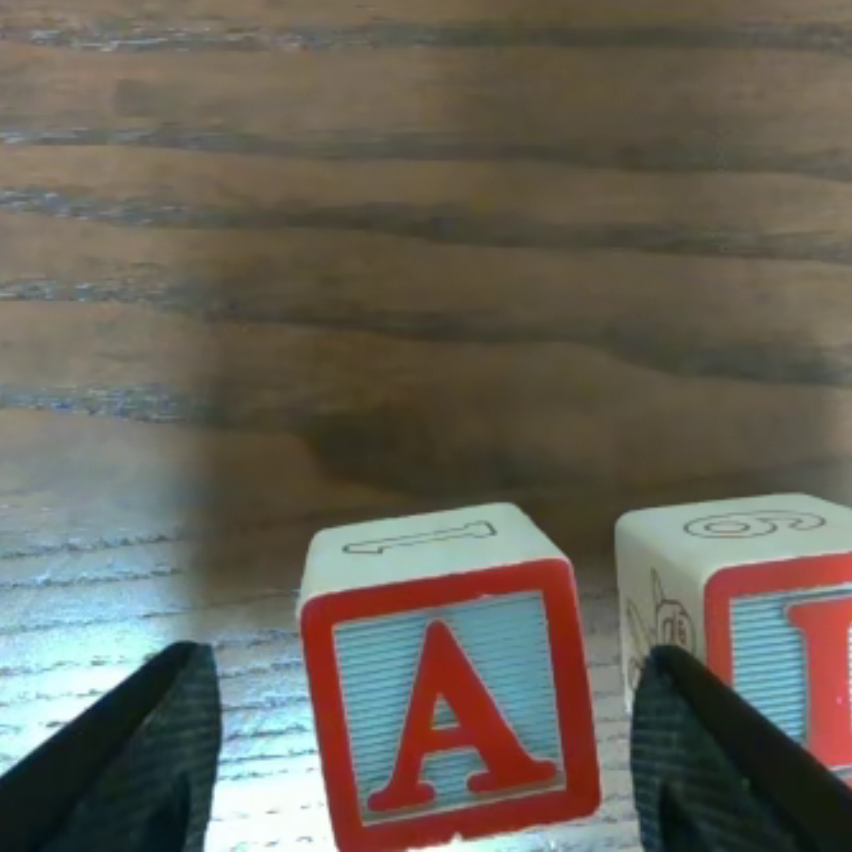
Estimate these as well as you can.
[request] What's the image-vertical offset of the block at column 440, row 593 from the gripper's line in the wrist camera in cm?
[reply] Go 1.5cm up.
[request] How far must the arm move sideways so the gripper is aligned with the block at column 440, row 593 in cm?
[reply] Around 0.3cm to the right.
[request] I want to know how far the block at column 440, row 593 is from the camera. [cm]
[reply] It's about 8.7cm away.
